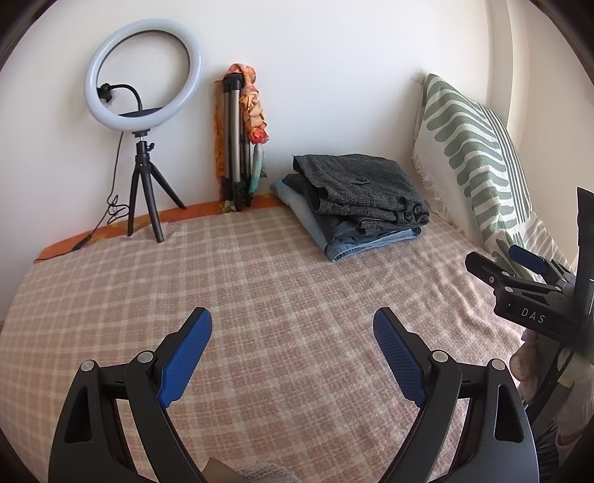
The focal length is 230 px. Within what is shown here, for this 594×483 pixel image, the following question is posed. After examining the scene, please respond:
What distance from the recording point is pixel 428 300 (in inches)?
12.32

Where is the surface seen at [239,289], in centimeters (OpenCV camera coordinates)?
(-7.8, 6.3, 32.3)

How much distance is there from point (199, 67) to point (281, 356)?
20.61 inches

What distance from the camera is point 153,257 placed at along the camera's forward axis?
0.36 meters

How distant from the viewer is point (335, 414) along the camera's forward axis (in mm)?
188

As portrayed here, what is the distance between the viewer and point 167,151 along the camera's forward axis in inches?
16.99

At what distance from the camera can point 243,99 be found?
14.56 inches

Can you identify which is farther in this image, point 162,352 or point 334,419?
point 334,419

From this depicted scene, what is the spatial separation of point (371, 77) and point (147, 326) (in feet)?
2.40

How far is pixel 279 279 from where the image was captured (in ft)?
1.13

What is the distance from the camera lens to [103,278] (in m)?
0.31

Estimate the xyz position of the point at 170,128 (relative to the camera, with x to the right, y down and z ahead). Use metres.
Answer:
(-0.272, -0.261, 0.402)

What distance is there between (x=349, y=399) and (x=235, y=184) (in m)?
0.43

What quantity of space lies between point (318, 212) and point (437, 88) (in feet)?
1.91

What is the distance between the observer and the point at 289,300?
0.31m

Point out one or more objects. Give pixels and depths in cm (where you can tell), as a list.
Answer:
- orange scarf (253,108): 38.7 cm
- small black tripod (147,193): 37.3 cm
- checked blanket (260,279): 34.1 cm
- folded metal tripod (232,145): 42.1 cm
- ring light (145,74)

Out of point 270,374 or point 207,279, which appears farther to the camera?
point 207,279

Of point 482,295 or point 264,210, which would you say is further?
point 264,210
